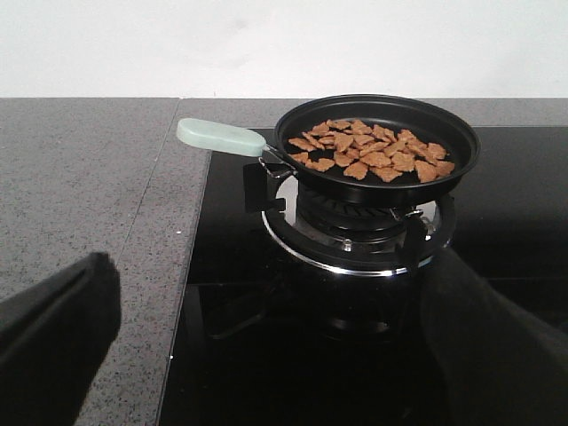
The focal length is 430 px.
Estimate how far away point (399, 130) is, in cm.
41.7
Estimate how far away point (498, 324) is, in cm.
7.9
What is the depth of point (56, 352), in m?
0.075
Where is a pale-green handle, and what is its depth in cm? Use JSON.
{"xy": [200, 133], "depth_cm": 29.9}
